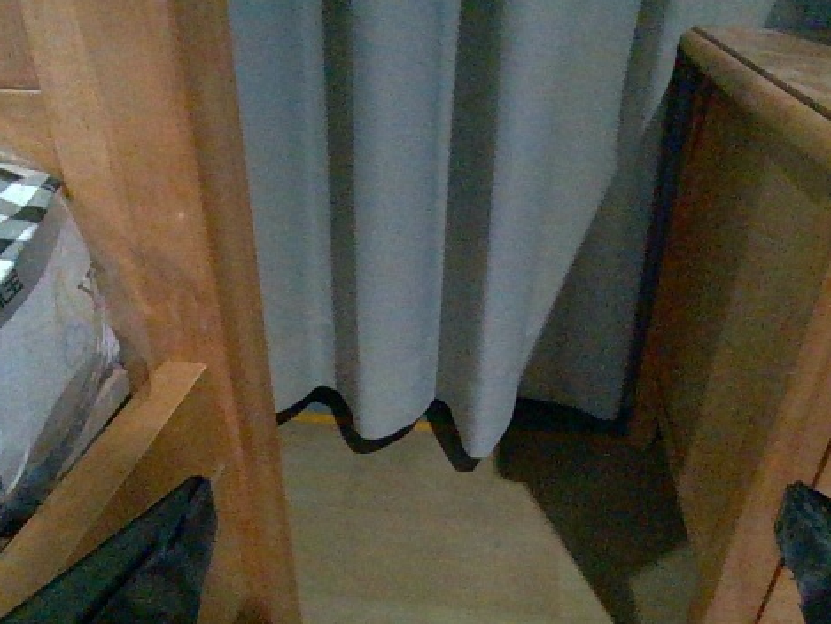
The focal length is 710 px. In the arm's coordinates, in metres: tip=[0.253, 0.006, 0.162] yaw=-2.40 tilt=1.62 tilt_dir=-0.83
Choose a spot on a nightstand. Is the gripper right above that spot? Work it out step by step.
Nightstand: at (803, 279)
Going straight down, the gripper lands: below the picture
Gap right in the picture ≈ 0.216 m
Gap up in the picture ≈ 0.313 m
Picture right, in the arm's axes = (cos(yaw), sin(yaw)) = (cos(-2.40), sin(-2.40)) = (-0.737, -0.675)
Picture up, in the arm's axes = (-sin(yaw), cos(yaw)) = (0.675, -0.737)
Move = gap right · picture right + gap up · picture up = 0.216 · (-0.737, -0.675) + 0.313 · (0.675, -0.737) = (0.052, -0.376) m
Goal = tip + move = (0.253, 0.006) + (0.052, -0.376) = (0.305, -0.370) m
Length of the move = √(0.052² + (-0.376)²) = 0.380 m
Lined up (within 0.02 m)? 0.380 ≥ 0.02, so no
